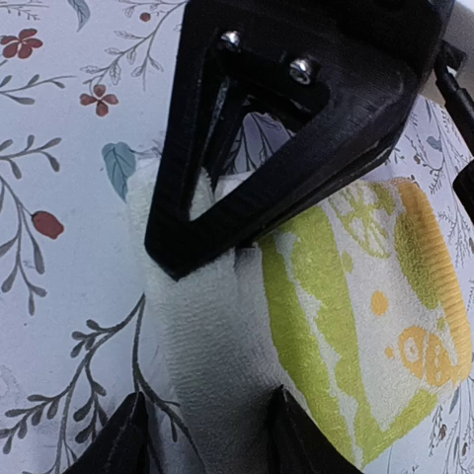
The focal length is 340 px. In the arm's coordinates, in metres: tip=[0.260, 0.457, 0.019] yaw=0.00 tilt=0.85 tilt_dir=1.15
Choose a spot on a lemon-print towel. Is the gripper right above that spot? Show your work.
Lemon-print towel: pixel (369, 325)
Spot straight below the gripper: (207, 407)
Error right in the image ≈ 0.072 m
Error up in the image ≈ 0.023 m
Image right, in the arm's axes = (cos(yaw), sin(yaw)) = (cos(0.00), sin(0.00)) = (1.000, 0.000)
Image up, in the arm's axes = (-sin(yaw), cos(yaw)) = (0.000, 1.000)
Move = error right · image right + error up · image up = 0.072 · (1.000, 0.000) + 0.023 · (0.000, 1.000) = (0.072, 0.023) m
Target = tip + move = (0.260, 0.457) + (0.072, 0.023) = (0.332, 0.480) m
Length of the move = √(0.072² + 0.023²) = 0.076 m
Lined up (within 0.02 m)? 0.076 ≥ 0.02, so no
